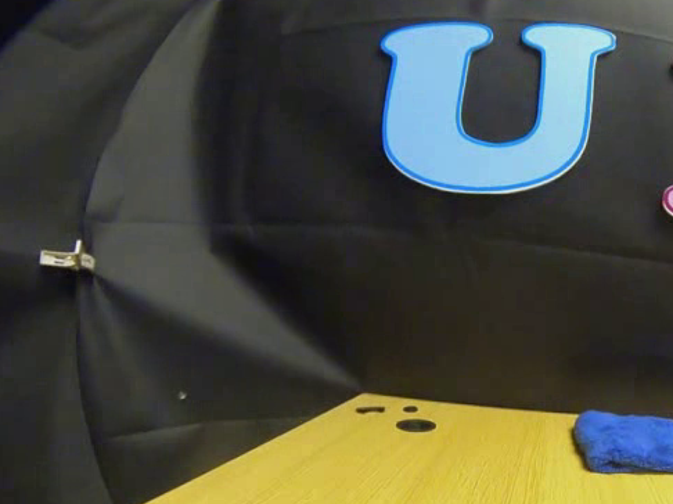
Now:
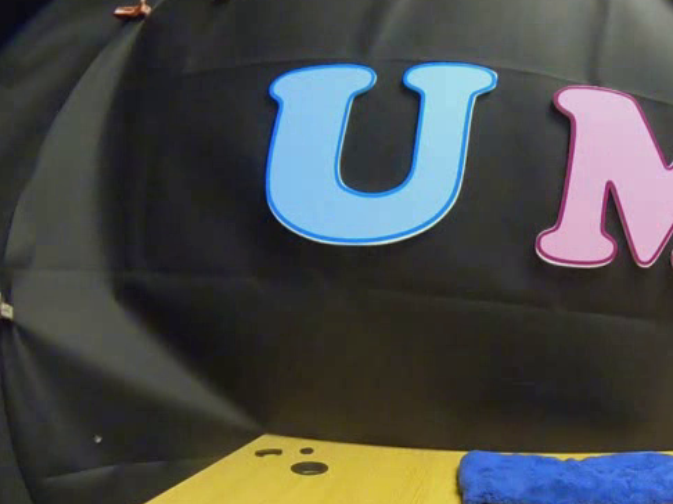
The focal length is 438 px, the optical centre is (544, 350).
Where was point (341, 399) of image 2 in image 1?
[454, 355]
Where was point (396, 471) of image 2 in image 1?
[509, 430]
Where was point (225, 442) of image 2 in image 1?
[322, 399]
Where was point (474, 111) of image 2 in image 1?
[595, 69]
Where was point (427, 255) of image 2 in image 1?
[549, 208]
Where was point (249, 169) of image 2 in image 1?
[363, 120]
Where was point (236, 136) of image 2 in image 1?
[346, 90]
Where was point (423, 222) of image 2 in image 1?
[550, 171]
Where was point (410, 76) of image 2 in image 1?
[528, 35]
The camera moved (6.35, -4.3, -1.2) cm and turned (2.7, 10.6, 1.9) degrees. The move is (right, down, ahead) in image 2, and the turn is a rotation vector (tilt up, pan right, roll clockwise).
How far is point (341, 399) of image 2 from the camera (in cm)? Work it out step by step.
In image 1: (454, 355)
Lens distortion: too large to triangulate
Estimated depth ≈ 63.4 cm
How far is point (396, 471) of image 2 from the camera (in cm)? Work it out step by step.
In image 1: (509, 430)
Lens distortion: too large to triangulate
Estimated depth ≈ 60.4 cm
